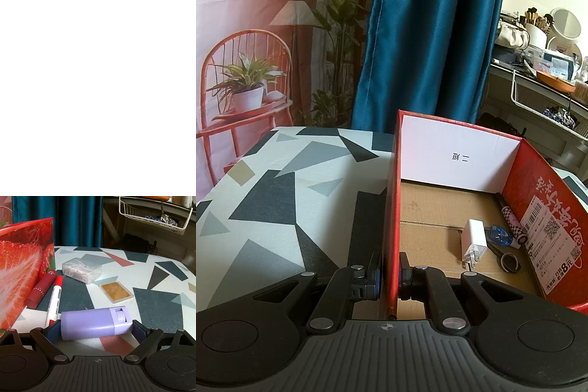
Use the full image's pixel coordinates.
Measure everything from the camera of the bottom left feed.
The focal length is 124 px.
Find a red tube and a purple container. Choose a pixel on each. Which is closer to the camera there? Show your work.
Red tube: pixel (42, 289), depth ≈ 20.2 cm
Purple container: pixel (89, 324), depth ≈ 12.6 cm
Depths: 12.6 < 20.2
Closer to the camera: purple container
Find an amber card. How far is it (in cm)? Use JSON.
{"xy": [116, 292], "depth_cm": 23.6}
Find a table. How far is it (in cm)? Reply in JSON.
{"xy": [160, 310], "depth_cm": 20.3}
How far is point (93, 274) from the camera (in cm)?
25.8
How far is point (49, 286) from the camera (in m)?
0.225
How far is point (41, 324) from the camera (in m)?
0.166
